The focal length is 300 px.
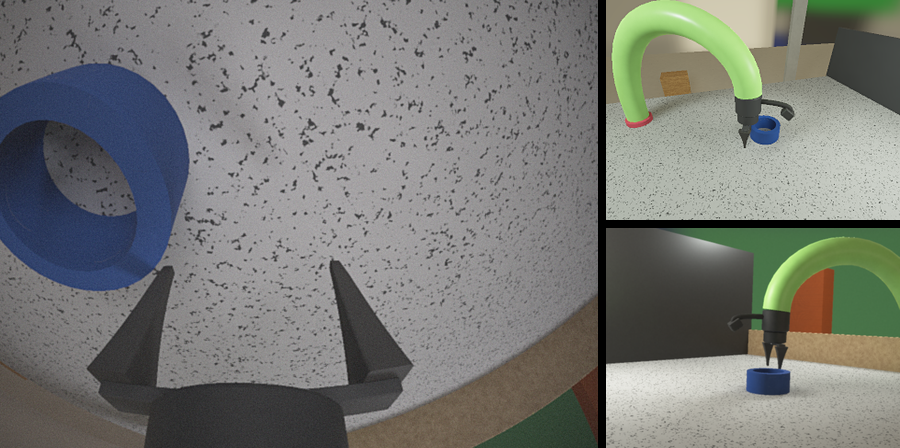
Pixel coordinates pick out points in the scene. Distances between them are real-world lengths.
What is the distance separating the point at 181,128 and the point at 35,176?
9.0 centimetres

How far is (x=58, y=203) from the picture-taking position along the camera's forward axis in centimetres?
13.5

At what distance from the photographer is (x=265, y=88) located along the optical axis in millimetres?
132

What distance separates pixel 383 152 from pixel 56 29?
7.28 inches

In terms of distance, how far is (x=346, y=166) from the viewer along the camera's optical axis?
16.3 cm

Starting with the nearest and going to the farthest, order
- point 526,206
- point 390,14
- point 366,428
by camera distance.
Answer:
point 390,14, point 526,206, point 366,428

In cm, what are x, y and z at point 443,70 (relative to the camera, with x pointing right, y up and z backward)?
(8.0, 8.2, -13.7)

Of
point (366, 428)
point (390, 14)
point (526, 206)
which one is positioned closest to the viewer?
point (390, 14)

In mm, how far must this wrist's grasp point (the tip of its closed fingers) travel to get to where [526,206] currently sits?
232

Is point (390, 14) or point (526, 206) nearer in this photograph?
point (390, 14)

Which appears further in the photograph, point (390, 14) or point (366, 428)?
point (366, 428)

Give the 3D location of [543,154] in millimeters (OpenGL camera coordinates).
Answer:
(193, 54, -180)

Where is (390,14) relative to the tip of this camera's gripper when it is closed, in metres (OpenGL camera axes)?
(0.069, 0.121, 0.023)

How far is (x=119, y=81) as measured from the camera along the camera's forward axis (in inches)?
3.79

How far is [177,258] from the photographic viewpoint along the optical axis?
0.183 metres

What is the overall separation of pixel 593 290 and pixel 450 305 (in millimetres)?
468

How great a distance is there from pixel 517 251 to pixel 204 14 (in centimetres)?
31.2

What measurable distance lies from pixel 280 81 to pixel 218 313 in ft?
0.567

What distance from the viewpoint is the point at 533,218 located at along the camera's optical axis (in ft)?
0.719

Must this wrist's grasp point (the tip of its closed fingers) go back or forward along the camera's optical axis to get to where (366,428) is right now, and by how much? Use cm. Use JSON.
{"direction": "forward", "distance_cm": 37.6}

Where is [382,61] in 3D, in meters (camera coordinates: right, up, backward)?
(0.042, 0.080, -0.131)

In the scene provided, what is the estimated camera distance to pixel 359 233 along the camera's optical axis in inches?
7.64

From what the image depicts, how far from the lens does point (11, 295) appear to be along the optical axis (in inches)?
7.09

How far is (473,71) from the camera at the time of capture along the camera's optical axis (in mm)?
138

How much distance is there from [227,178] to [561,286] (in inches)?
18.78
